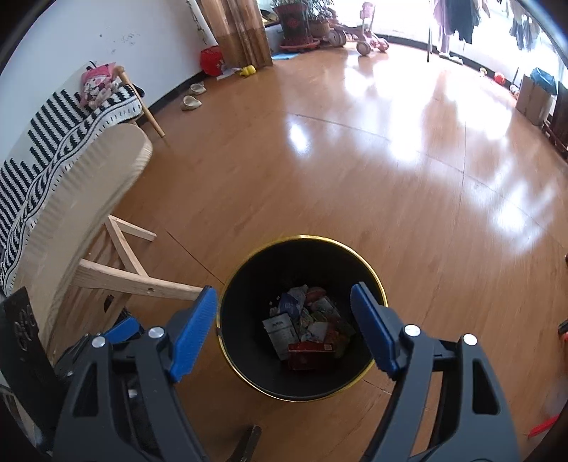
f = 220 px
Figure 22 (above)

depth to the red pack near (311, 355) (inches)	15.7
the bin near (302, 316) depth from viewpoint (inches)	17.5
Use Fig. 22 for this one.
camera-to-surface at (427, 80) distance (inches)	40.9
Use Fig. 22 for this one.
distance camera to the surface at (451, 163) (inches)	25.8
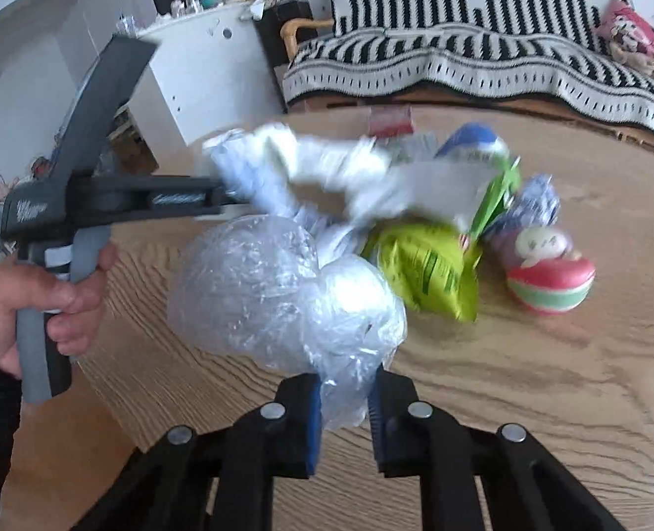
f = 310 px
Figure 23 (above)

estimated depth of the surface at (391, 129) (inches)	12.6
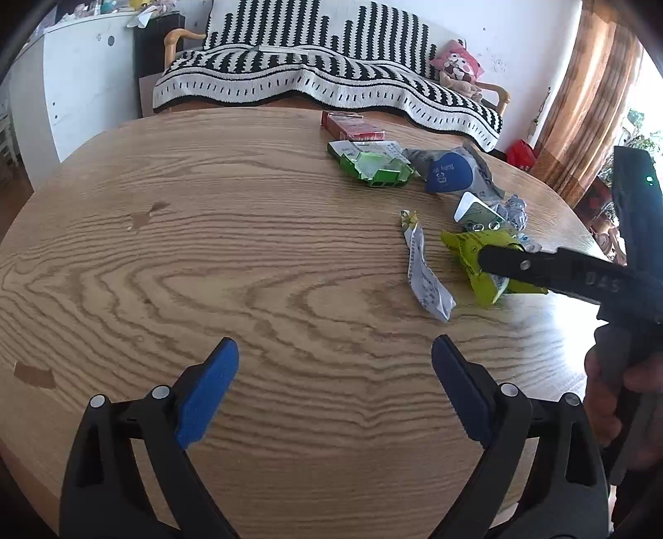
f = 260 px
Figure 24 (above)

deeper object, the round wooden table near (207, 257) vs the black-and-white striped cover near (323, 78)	black-and-white striped cover
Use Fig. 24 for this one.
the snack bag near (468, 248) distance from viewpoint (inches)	7.0
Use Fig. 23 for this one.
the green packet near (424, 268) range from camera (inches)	5.8
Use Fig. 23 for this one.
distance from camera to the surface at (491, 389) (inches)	5.4
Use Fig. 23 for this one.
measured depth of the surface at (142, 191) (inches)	4.5
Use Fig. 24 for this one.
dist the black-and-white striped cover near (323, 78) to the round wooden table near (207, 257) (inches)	37.0
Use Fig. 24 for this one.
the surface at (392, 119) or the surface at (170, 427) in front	surface at (170, 427)
